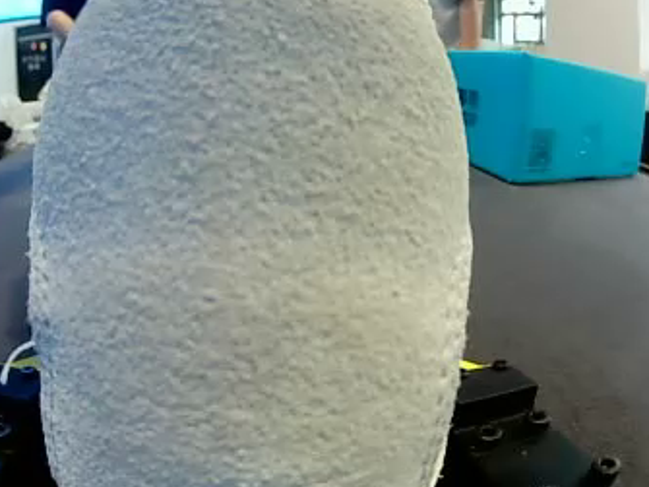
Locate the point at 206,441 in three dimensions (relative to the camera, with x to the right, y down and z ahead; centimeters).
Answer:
(-1.3, 2.5, 4.4)

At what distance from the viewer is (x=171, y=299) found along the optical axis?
46mm

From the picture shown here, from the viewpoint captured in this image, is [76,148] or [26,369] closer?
[76,148]

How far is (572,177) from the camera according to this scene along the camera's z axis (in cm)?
43.8

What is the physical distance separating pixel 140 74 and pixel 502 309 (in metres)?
0.204

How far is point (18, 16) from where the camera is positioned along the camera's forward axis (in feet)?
3.912

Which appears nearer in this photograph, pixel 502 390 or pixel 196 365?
pixel 196 365

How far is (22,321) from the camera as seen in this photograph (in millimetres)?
157

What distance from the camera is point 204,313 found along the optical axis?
4.6cm

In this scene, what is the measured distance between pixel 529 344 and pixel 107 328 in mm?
183

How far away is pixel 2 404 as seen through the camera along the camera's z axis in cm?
5.7

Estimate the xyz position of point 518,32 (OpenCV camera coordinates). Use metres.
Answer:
(3.157, -3.058, 5.187)

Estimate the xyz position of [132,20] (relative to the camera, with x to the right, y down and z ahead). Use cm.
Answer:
(-2.6, -3.1, 4.5)

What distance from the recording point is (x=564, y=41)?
13.941 feet

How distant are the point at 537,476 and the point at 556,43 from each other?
19.658 ft

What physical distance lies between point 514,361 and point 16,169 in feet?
1.822

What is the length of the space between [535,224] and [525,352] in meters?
0.177

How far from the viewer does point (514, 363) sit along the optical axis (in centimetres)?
16.2

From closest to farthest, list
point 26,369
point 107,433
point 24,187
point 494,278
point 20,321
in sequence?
1. point 107,433
2. point 26,369
3. point 20,321
4. point 494,278
5. point 24,187

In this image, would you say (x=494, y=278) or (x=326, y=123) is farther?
(x=494, y=278)

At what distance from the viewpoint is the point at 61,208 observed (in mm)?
48

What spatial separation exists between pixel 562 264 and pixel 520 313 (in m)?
0.079

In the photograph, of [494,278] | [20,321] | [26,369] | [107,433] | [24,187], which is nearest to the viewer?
[107,433]
